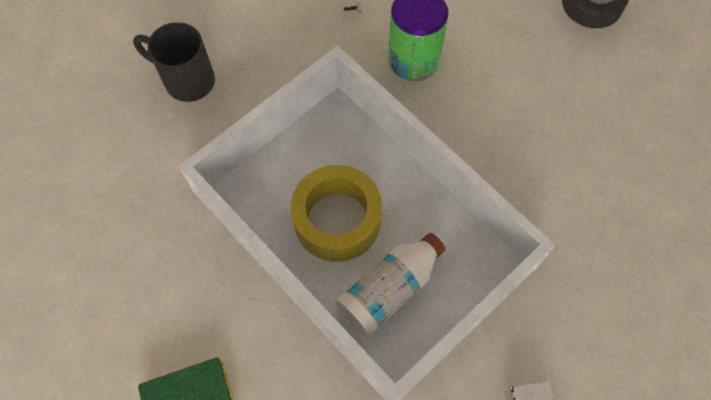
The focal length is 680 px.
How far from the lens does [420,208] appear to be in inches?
34.81

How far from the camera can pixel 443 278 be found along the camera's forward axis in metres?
0.845

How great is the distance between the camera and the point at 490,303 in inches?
29.87

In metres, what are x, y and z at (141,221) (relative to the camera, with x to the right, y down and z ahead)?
(-0.276, 0.028, 0.884)

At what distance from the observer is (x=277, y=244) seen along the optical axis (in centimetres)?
86.6

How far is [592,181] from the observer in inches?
35.46

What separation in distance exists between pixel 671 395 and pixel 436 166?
1.299 feet

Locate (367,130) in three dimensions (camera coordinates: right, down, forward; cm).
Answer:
(1.7, -9.5, 93.1)

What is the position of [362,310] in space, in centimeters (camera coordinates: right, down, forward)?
(0.8, 12.8, 77.2)

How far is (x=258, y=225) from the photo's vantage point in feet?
2.877

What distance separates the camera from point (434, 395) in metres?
0.791

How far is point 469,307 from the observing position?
83.0 centimetres

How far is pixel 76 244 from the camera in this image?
0.872 meters

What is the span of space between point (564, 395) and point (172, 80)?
0.636 m
